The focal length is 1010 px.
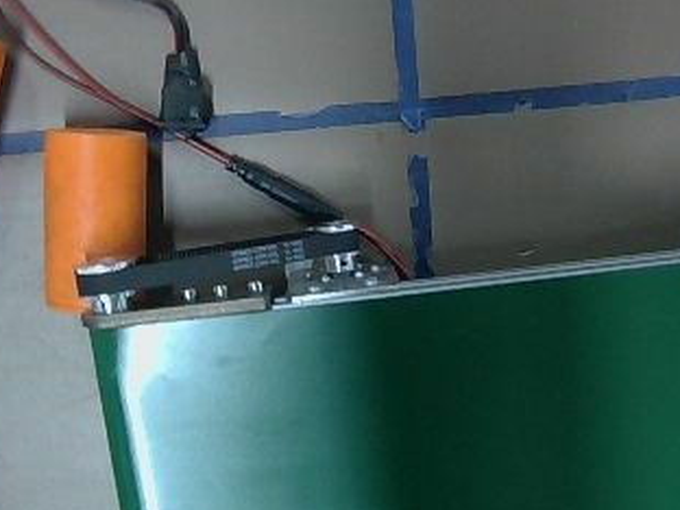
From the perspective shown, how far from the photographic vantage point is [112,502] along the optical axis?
1.687 feet

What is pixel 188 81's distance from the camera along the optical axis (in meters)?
0.470

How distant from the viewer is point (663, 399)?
0.434m

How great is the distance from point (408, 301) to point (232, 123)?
0.422 ft

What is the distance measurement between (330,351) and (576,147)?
16.2 cm

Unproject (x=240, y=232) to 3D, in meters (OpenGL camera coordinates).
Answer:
(-0.048, 0.011, -0.493)

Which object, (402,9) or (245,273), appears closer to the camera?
(245,273)

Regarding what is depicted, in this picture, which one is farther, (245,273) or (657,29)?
(657,29)

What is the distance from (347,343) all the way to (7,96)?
203 millimetres

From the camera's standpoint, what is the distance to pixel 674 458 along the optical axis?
1.437 ft

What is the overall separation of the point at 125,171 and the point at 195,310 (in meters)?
0.073

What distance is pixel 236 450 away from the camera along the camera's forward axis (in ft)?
1.423

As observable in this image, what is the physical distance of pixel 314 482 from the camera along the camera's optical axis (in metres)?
0.437

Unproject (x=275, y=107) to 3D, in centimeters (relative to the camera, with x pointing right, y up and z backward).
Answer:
(-3.1, 7.0, -48.3)

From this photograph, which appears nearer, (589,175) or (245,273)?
(245,273)

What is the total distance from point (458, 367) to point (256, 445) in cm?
9.4

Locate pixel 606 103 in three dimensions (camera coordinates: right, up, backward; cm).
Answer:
(12.7, 7.2, -48.6)

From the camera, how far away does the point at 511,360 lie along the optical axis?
430mm

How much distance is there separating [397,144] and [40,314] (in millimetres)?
195

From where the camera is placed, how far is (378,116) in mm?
484

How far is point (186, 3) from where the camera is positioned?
0.474 m
